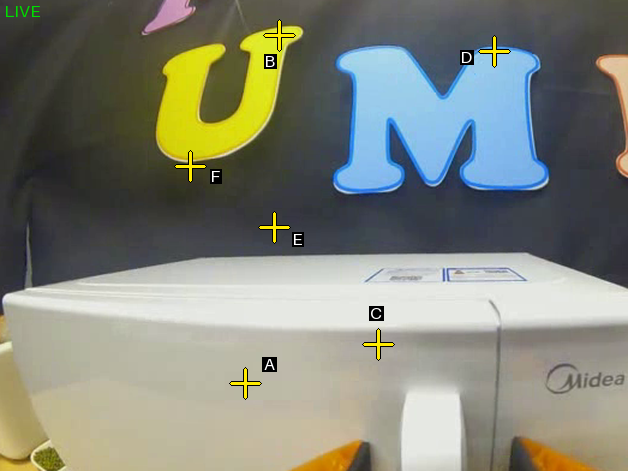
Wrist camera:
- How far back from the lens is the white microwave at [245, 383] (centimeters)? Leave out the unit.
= 14.7
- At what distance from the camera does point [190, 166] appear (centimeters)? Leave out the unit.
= 72.2
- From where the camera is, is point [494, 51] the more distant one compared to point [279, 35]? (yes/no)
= No
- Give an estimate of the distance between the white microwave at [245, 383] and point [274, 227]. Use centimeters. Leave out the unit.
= 51.7
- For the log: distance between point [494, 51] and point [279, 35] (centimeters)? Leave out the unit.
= 40.5
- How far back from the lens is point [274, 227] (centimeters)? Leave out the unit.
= 65.7
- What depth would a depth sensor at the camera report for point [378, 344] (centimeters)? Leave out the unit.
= 13.2
